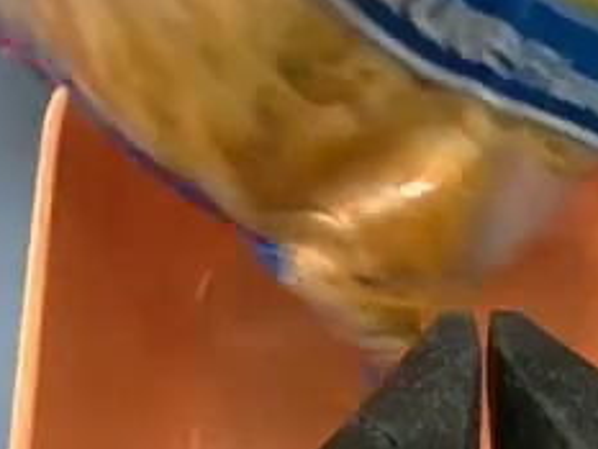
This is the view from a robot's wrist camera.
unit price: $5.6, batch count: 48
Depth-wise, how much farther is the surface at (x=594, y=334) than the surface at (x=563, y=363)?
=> 0.120 m
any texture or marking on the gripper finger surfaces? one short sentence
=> Yes, they're dark with a fine pale speckle.
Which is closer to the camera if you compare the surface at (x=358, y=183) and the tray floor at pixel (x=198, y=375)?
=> the surface at (x=358, y=183)
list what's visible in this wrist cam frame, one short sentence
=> A shiny clear-looking bag with golden-brown contents and a blue band, an orange bin or tray, dark gripper fingers, and a strip of grey background.
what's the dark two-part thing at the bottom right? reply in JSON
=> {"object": "gripper fingers", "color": "dark grey"}
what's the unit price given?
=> $5.6 per unit
